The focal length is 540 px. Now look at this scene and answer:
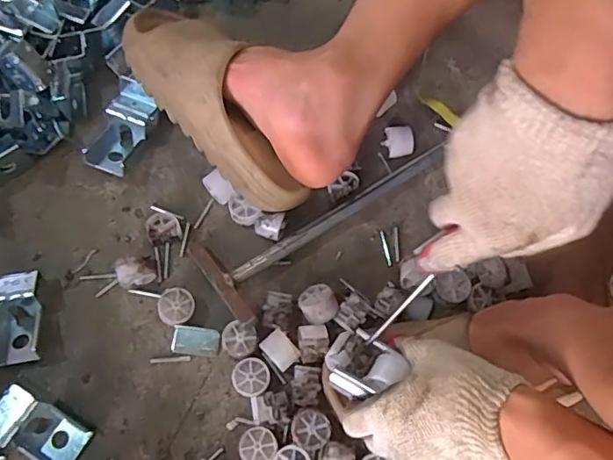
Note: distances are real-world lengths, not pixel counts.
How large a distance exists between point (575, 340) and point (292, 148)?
0.275 meters

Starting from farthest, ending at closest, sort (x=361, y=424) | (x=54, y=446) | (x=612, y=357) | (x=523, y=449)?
(x=54, y=446) → (x=361, y=424) → (x=523, y=449) → (x=612, y=357)

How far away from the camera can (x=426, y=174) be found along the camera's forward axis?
602 millimetres

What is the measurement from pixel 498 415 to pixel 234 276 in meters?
0.270

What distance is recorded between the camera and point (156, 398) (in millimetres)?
515

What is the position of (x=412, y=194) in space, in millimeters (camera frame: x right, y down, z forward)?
(116, -39, 596)

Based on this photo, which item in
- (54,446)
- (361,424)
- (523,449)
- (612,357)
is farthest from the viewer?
(54,446)

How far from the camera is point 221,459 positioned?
0.494 m

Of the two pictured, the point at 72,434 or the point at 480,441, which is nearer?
the point at 480,441

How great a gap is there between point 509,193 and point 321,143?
0.721ft

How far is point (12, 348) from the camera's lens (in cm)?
50.9

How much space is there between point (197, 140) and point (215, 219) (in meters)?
0.086

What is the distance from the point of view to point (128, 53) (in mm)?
543

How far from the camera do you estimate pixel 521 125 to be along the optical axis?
0.941ft

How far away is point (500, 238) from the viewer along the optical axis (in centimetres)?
31.4

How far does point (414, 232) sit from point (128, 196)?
308 mm

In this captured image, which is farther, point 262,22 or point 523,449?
point 262,22

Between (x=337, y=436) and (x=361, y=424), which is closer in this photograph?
(x=361, y=424)

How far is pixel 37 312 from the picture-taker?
0.522 meters

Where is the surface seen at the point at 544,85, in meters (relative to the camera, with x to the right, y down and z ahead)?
(0.121, -0.074, 0.276)

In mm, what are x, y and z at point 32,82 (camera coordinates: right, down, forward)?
(-277, -149, 547)

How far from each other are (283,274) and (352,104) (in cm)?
18.5

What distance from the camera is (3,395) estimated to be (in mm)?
482
